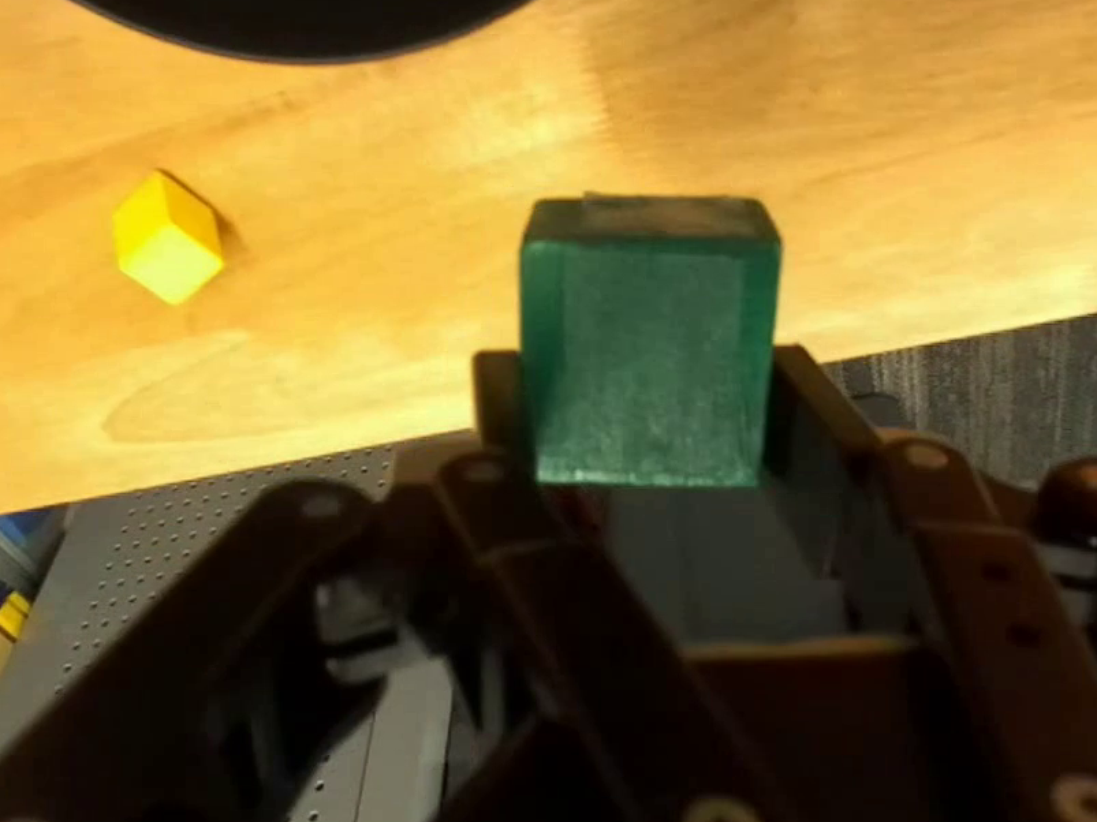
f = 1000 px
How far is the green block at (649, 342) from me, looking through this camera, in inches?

5.7 in

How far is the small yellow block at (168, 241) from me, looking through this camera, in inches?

11.8 in

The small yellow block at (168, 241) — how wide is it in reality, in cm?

3.6 cm

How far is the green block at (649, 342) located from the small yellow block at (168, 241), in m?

0.203 m

